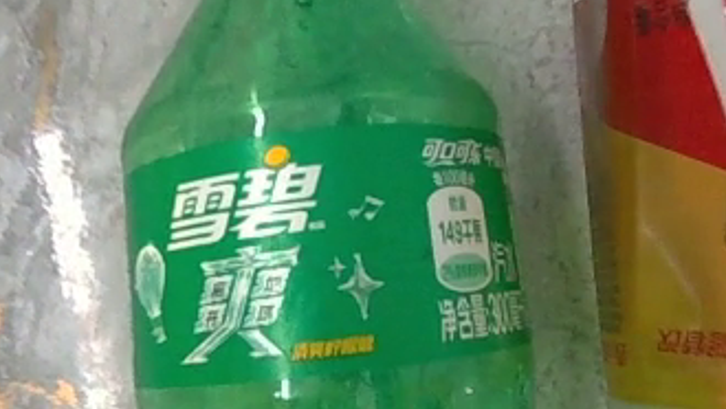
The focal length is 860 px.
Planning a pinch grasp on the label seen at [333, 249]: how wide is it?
3.1 centimetres

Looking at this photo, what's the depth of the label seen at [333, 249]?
11.1 centimetres

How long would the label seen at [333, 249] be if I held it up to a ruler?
5.5 centimetres

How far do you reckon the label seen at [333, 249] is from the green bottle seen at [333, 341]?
1.2 centimetres

